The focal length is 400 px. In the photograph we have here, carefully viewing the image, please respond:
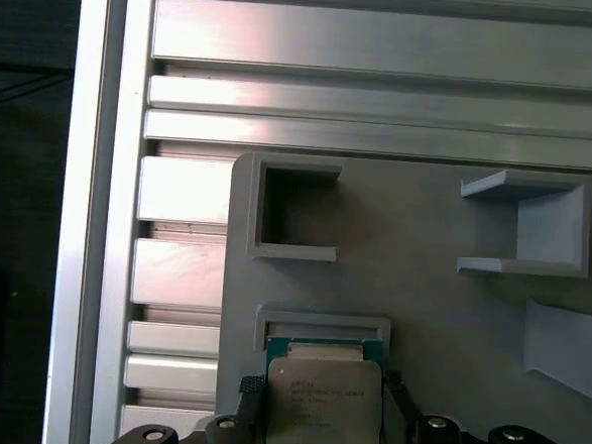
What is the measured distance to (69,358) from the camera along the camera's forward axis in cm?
19.0

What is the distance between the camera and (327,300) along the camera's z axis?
184 millimetres

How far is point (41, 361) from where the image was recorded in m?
1.015

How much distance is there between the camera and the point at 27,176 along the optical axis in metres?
1.057

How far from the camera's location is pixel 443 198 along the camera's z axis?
18.7 centimetres

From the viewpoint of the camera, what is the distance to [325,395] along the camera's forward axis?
0.473 feet

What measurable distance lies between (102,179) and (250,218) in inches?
3.70

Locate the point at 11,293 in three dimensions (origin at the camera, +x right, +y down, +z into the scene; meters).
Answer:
(-0.738, 0.185, 1.029)

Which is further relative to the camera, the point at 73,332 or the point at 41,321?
the point at 41,321

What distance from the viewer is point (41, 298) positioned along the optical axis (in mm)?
1029

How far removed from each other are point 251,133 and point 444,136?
0.308 feet

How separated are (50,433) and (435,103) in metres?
0.244

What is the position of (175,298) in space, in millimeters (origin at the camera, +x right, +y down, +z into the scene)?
(-58, 37, 192)

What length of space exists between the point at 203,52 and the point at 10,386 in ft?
3.861

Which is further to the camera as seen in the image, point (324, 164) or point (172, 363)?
point (172, 363)

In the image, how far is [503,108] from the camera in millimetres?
196

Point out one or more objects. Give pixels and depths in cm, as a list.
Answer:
- cpu [324, 411]: 14.4 cm
- grey fixture plate [431, 317]: 18.3 cm

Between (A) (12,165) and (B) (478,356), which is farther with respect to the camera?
(A) (12,165)
